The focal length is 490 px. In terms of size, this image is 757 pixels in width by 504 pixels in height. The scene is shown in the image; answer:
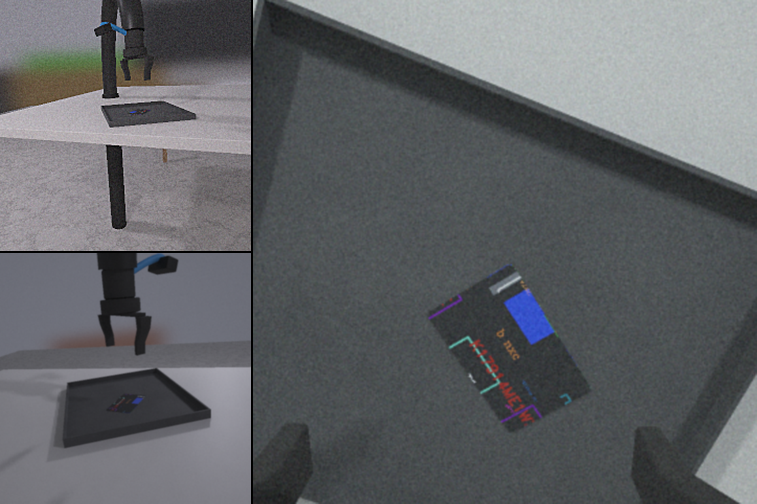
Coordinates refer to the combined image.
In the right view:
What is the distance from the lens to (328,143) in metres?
0.241

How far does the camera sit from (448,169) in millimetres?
244

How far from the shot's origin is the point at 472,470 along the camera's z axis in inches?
11.22

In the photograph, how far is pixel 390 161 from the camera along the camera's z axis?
24.3 centimetres

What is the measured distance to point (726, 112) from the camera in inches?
9.49

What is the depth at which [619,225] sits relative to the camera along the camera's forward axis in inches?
9.86

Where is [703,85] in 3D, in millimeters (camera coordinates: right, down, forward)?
(92, -77, 238)

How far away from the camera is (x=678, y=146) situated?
0.245 m

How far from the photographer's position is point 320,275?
10.13 inches

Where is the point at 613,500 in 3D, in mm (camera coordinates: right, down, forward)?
(64, 149, 289)

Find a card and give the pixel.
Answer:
[509, 349]

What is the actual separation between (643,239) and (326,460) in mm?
222

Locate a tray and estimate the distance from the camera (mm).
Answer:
(420, 219), 250 mm
